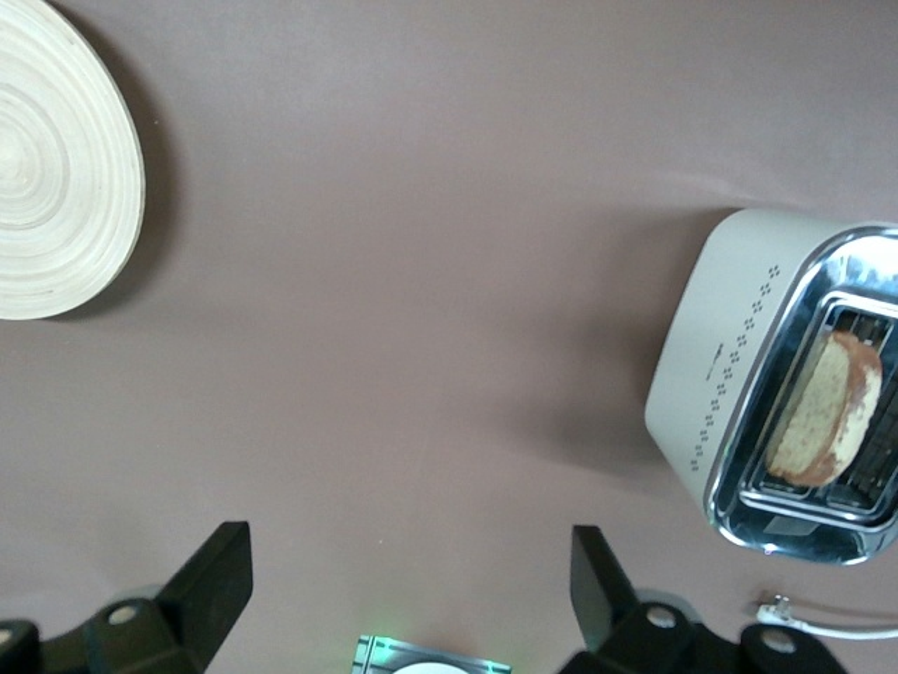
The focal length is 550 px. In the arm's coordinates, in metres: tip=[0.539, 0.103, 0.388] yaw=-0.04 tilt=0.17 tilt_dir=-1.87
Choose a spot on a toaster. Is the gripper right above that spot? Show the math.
Toaster: at (730, 379)
Spot straight below the gripper: (454, 290)
Error right in the image ≈ 0.208 m
Error up in the image ≈ -0.037 m
Image right, in the arm's axes = (cos(yaw), sin(yaw)) = (cos(-0.04), sin(-0.04)) = (0.999, -0.040)
Image up, in the arm's axes = (-sin(yaw), cos(yaw)) = (0.040, 0.999)
Move = error right × image right + error up × image up = 0.208 × (0.999, -0.040) + (-0.037) × (0.040, 0.999) = (0.206, -0.045) m
Goal = tip + move = (0.539, 0.103) + (0.206, -0.045) = (0.745, 0.058) m
Distance to move = √(0.206² + (-0.045)²) = 0.211 m
Lined up (within 0.02 m)? 0.211 ≥ 0.02, so no
